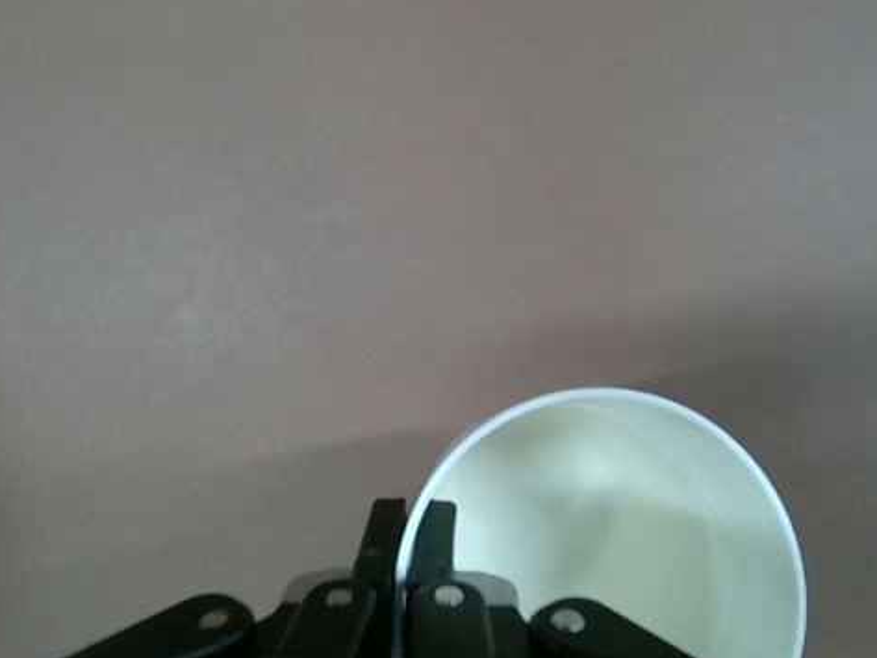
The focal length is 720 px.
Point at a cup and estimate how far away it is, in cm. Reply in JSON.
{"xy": [612, 497], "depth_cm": 20.5}
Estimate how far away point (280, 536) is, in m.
0.259
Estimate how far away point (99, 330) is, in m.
0.263
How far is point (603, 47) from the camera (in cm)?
25.9
